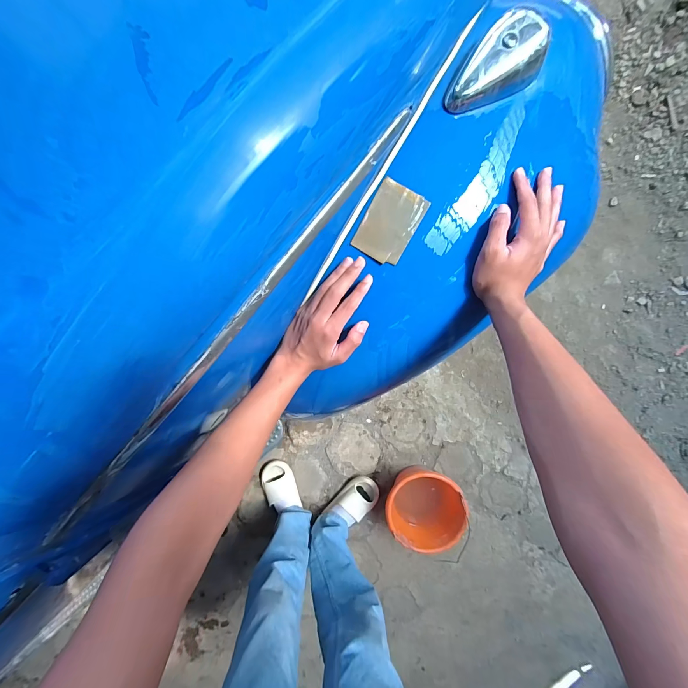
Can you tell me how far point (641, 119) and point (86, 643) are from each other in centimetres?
171.5

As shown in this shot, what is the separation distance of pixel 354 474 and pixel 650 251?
50.92 inches

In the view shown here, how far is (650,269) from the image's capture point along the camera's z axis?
104.8 cm

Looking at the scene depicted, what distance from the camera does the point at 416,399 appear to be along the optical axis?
1.054 meters

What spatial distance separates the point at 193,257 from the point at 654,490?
13.86 inches

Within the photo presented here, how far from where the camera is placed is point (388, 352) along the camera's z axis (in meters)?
0.440

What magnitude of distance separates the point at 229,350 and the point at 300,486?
922 mm

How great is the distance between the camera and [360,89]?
0.264 metres

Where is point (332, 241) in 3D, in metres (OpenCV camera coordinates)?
(-0.015, -0.128, 0.372)

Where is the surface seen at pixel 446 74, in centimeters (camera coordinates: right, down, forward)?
(12.1, -31.8, 35.4)

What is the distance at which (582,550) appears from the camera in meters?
0.188

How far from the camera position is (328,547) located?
86.7 centimetres

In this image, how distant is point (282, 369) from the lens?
400 millimetres

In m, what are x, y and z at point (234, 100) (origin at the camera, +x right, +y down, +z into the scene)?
(-0.085, -0.187, 0.230)

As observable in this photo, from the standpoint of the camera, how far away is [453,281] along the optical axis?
1.271ft

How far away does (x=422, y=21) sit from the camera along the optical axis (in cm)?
28.5

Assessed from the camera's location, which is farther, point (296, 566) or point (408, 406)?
point (408, 406)

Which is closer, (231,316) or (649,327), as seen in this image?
(231,316)

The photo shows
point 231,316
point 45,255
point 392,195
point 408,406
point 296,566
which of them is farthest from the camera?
point 408,406

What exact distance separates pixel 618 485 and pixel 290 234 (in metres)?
0.319

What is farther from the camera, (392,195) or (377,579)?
(377,579)

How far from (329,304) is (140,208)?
20.7cm

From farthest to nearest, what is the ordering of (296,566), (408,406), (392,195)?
(408,406), (296,566), (392,195)
